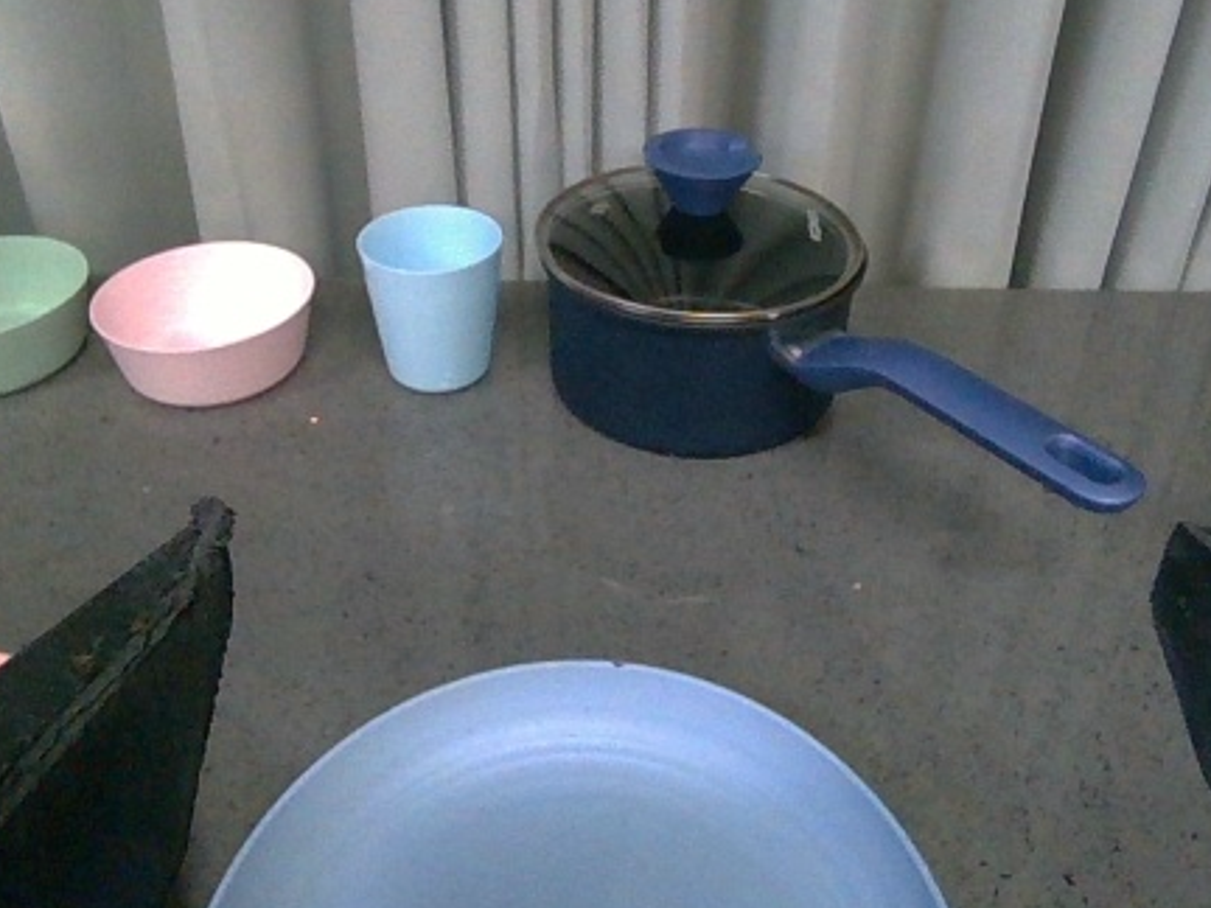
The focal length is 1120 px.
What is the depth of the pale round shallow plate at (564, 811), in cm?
35.6
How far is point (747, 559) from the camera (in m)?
0.498
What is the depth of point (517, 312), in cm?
68.5
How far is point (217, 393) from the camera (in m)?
0.587
